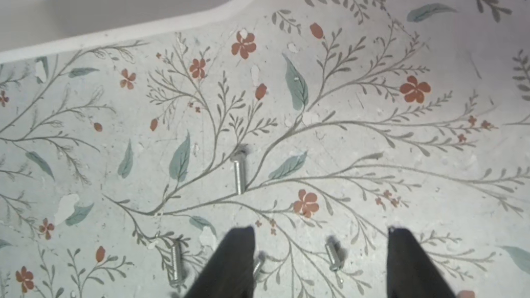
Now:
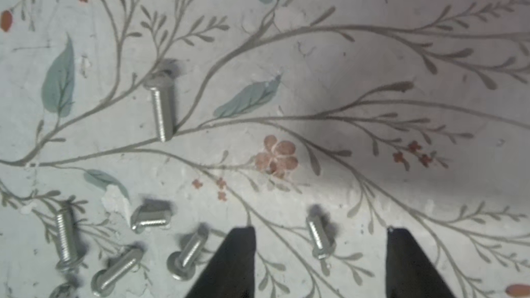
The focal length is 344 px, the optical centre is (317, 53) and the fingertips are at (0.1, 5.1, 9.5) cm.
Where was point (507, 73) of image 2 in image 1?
[434, 146]
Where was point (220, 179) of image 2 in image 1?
[272, 219]
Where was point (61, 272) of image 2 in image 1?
[169, 291]
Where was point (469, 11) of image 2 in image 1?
[408, 111]
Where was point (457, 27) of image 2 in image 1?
[402, 120]
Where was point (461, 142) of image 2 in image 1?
[414, 190]
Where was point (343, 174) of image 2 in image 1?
[346, 214]
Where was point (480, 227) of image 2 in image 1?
[433, 248]
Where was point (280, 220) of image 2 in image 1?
[309, 247]
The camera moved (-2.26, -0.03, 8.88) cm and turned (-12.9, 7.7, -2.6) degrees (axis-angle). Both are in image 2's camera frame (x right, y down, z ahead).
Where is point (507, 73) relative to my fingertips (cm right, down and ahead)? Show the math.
Match in image 1: (434, 146)
Lens distortion: small
Without the rotation = (434, 146) rotated by (12.9, -7.7, 2.6) degrees = (379, 68)
Shift in x = 379 - 507 = -128 px
Pixels from centre = 379 - 317 = 62 px
Depth = (focal length × move right - pixels from centre × move ahead) / shift = (344 × (-2.26) - 62 × 8.88) / (-128) = (-777.44 - 550.56) / (-128) = -1328 / (-128) = 10.4 cm
Right of the camera = (x - centre x) × depth / focal length = (507 - 317) × 10.4 / 344 = 5.7 cm
Down from the camera = (y - centre y) × depth / focal length = (73 - 53) × 10.4 / 344 = 0.6 cm
From the fingertips = (right, down, depth) - fingertips = (5.7, 0.6, 10.4) - (0.1, 5.1, 9.5) = (5.6, -4.5, 0.9) cm
Between the fingers? no
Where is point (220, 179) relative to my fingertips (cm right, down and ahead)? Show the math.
Match in image 1: (272, 219)
Lens distortion: small, but non-square pixels can throw off triangulation
Depth ≈ 13.0 cm
Right of the camera ≈ -3.7 cm
Down from the camera ≈ 4.4 cm
From the fingertips = (right, down, depth) - fingertips = (-3.7, 4.4, 13.0) - (0.1, 5.1, 9.5) = (-3.8, -0.7, 3.5) cm
Between the fingers? no
